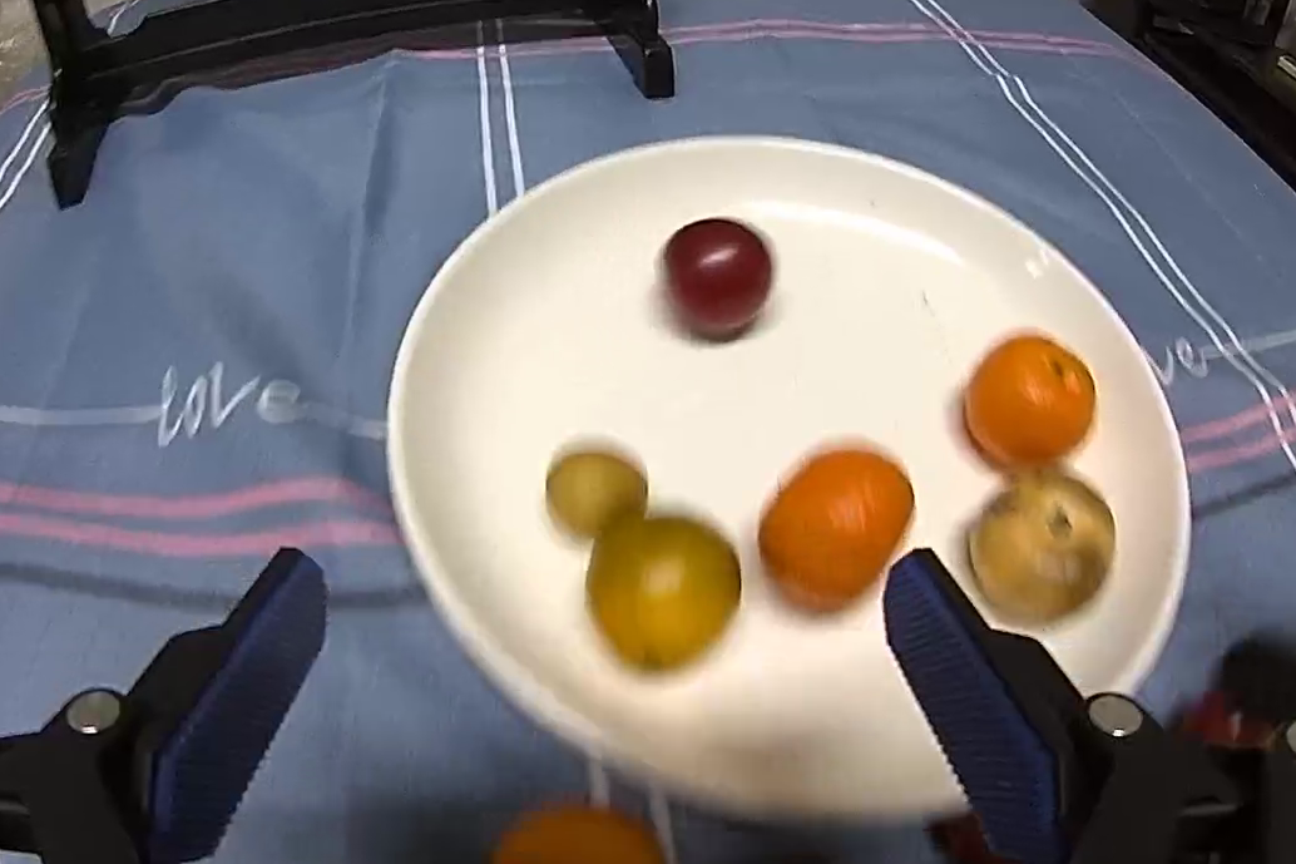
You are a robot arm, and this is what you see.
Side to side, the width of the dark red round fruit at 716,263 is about 3.5 centimetres.
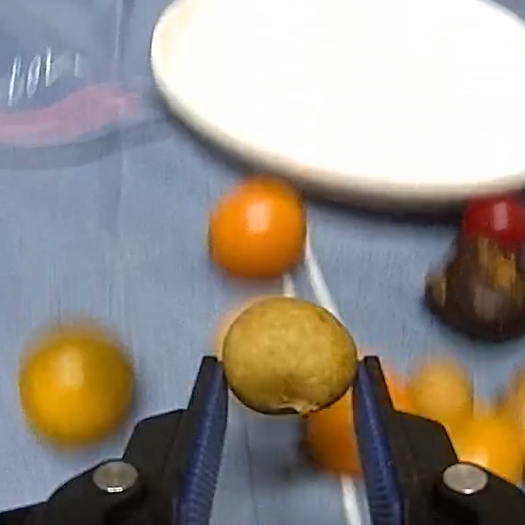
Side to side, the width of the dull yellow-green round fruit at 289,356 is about 2.8 centimetres.
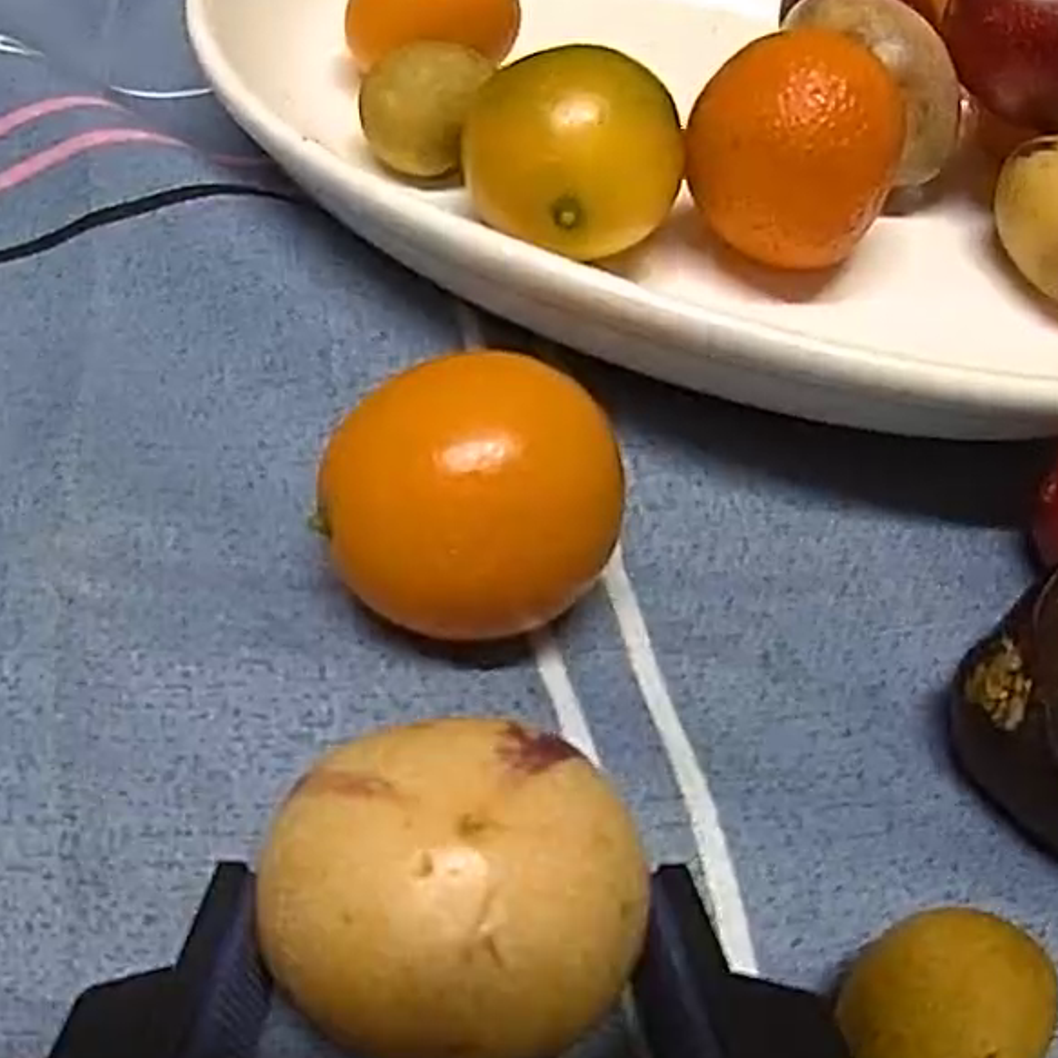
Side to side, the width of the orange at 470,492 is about 3.7 centimetres.
